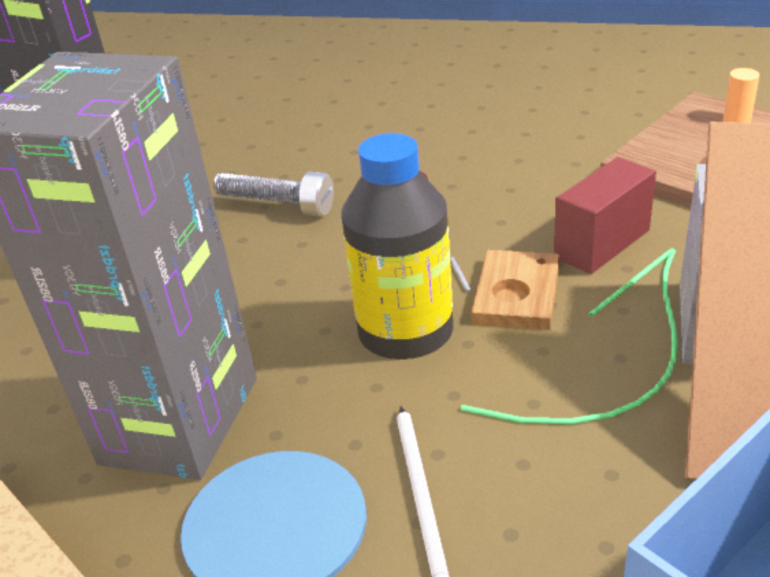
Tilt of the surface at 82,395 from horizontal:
90 degrees
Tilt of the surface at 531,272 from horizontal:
0 degrees
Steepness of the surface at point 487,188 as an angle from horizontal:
0 degrees
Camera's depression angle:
36 degrees
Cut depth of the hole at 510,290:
0.007 metres
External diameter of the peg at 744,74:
0.020 metres
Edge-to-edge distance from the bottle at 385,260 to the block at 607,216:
0.085 metres
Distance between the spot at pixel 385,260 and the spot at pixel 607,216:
0.156 metres
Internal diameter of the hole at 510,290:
0.023 metres
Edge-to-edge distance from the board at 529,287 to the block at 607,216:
0.004 metres
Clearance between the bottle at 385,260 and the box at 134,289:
0.063 metres
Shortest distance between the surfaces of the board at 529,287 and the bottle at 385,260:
0.011 metres
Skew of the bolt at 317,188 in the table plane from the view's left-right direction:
19 degrees
